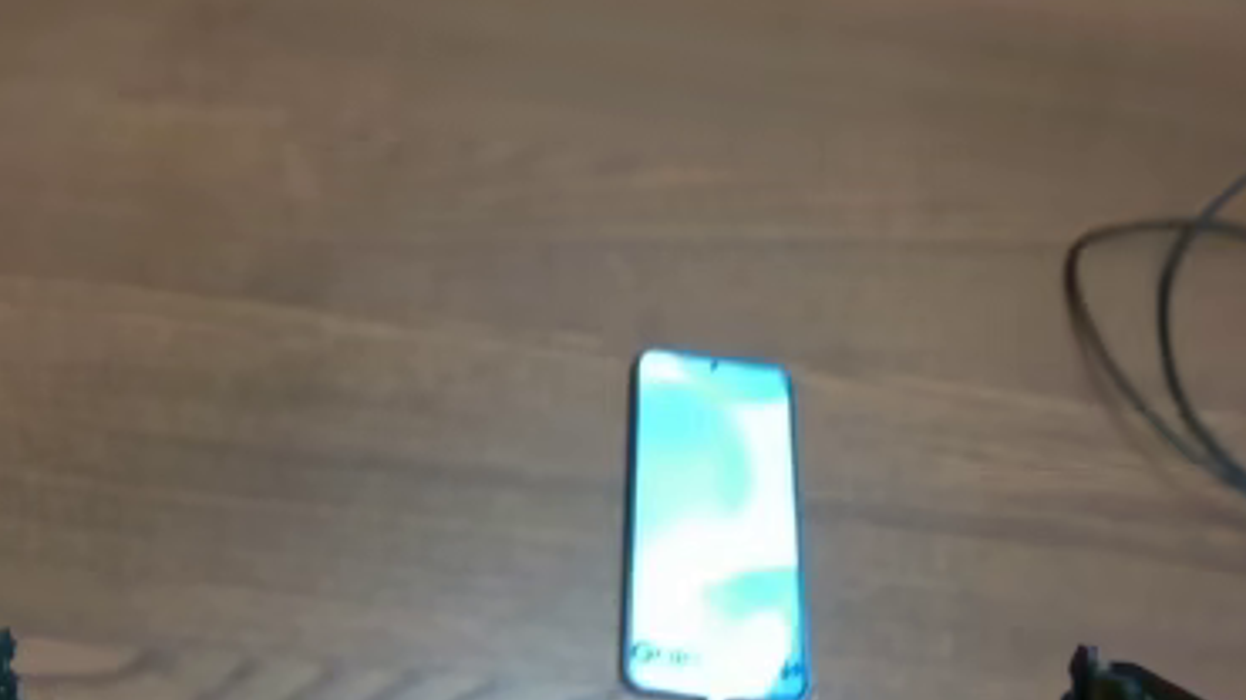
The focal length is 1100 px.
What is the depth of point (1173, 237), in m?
0.63
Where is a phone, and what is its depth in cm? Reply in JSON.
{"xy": [718, 647], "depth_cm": 44.1}
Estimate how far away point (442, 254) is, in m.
0.54
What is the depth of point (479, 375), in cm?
50.2
